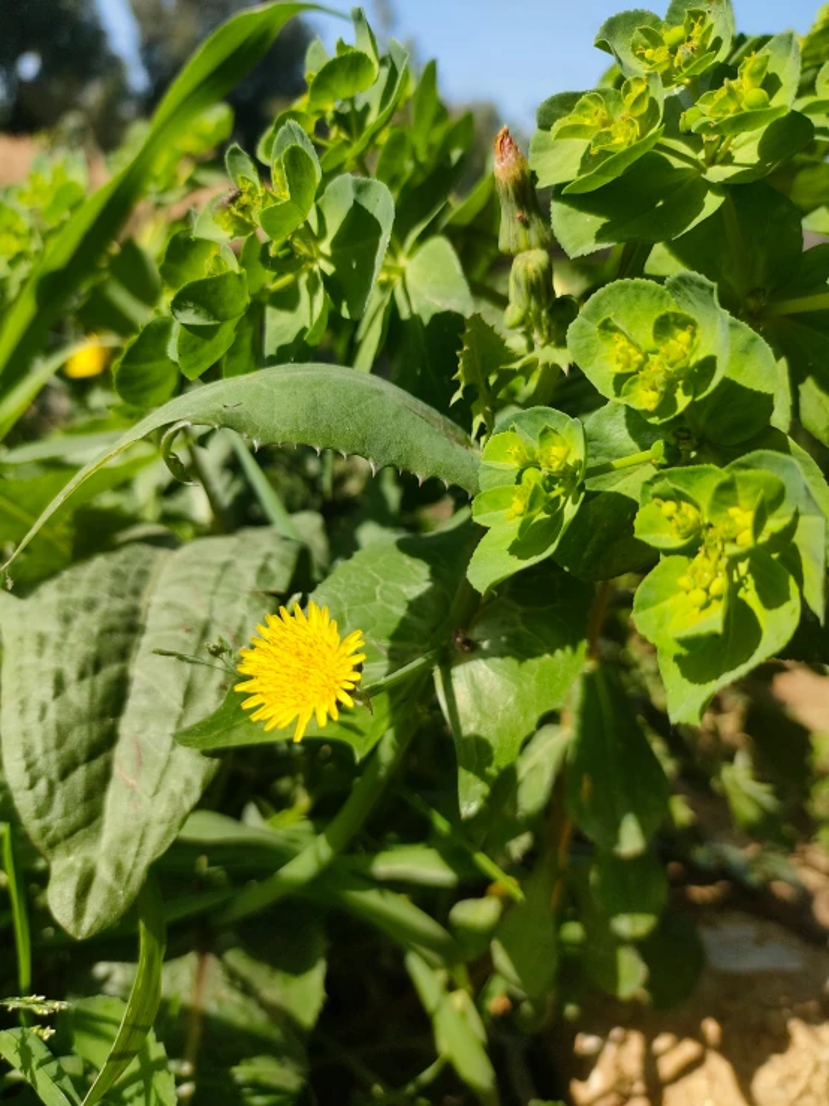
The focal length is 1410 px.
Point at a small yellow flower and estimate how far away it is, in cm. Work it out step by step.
Position in the image: (300, 669)
Opposite edges: (256, 720), (335, 623)
Size in pixels = √((335 − 256)² + (720 − 623)²) = 125 px
True size ≈ 2.1 cm
Distance = focal length × true size ÷ size in pixels = 1410 × 2.1 ÷ 125 = 23.7 cm
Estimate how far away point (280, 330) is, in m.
0.278
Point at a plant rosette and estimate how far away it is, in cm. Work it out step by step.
Position in the image: (717, 573)
Opposite edges: (693, 720), (741, 460)
Size in pixels = √((741 − 693)² + (720 − 460)²) = 264 px
True size ≈ 4.0 cm
Distance = focal length × true size ÷ size in pixels = 1410 × 4.0 ÷ 264 = 21.4 cm
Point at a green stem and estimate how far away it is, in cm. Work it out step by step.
Position in the image: (331, 831)
Opposite edges: (226, 924), (415, 717)
Size in pixels = √((415 − 226)² + (924 − 717)²) = 280 px
True size ≈ 5.3 cm
Distance = focal length × true size ÷ size in pixels = 1410 × 5.3 ÷ 280 = 26.7 cm
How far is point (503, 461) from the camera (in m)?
0.232
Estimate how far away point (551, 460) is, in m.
0.225
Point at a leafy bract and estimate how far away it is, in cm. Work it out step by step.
Position in the image: (525, 493)
Opposite edges: (485, 590), (555, 410)
Size in pixels = √((555 − 485)² + (590 − 410)²) = 193 px
True size ≈ 3.1 cm
Distance = focal length × true size ÷ size in pixels = 1410 × 3.1 ÷ 193 = 22.6 cm
